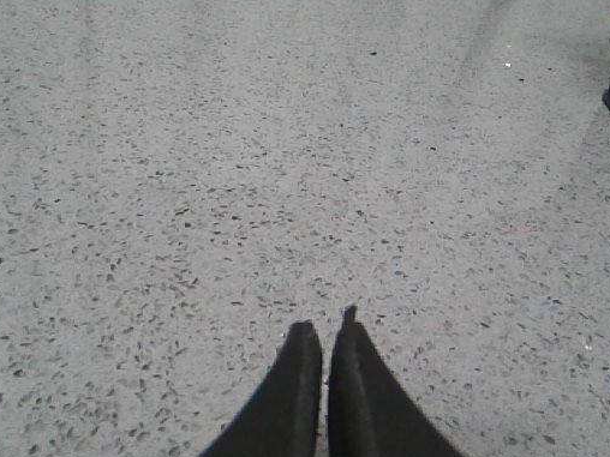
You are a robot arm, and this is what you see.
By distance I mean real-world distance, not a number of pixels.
### Find the distance between pixel (x=262, y=300) and pixel (x=154, y=122). A rough figure will do.
About 0.11 m.

### Find the distance between pixel (x=119, y=134) and pixel (x=117, y=37). A rough figure will do.
About 0.10 m.

### Find the distance between pixel (x=31, y=385) and pixel (x=243, y=346). A rough figure will do.
About 0.05 m.

### If I'm looking through this camera, how far away is pixel (x=298, y=151)? A rough figure will do.
About 0.26 m.

